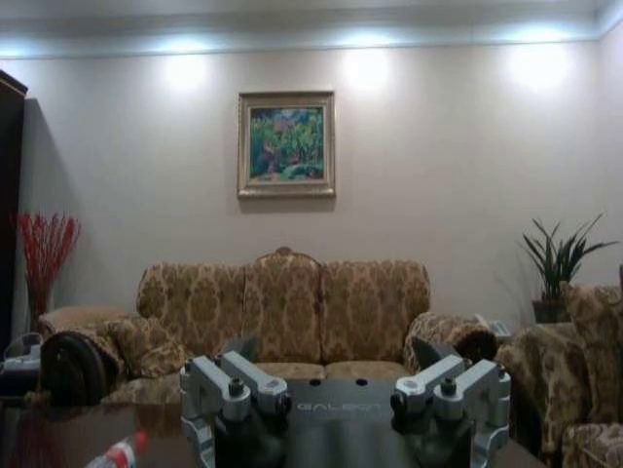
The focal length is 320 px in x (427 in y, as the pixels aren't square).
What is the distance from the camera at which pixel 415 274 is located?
2122 mm

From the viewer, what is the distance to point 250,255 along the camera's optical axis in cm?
246.7

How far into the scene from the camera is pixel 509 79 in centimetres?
255.5

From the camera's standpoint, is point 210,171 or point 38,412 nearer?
point 38,412

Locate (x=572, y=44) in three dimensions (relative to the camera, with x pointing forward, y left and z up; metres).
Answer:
(2.570, -2.129, 1.198)

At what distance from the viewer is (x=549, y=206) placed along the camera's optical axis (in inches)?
96.98

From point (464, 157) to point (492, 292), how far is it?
2.681 feet

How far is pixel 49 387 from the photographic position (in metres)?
1.540

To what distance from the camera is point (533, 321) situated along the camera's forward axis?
7.813ft

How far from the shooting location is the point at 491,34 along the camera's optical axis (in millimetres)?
2588

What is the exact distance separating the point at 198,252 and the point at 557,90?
305.8 centimetres

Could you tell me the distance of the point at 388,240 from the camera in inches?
97.19

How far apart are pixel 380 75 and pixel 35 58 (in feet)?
9.467

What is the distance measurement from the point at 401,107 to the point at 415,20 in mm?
577

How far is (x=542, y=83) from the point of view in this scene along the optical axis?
254.7 cm

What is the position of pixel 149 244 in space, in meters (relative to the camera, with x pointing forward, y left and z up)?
(2.491, 1.308, -0.031)

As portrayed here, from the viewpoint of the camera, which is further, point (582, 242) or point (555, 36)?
point (555, 36)

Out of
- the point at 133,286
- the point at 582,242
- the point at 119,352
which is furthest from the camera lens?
the point at 133,286

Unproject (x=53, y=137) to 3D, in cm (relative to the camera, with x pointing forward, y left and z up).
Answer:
(257.8, 215.6, 62.4)

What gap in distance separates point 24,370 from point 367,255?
2115 millimetres

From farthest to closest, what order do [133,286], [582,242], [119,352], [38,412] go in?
1. [133,286]
2. [582,242]
3. [119,352]
4. [38,412]

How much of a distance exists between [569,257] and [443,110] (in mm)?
1196

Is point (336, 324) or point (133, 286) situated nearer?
point (336, 324)
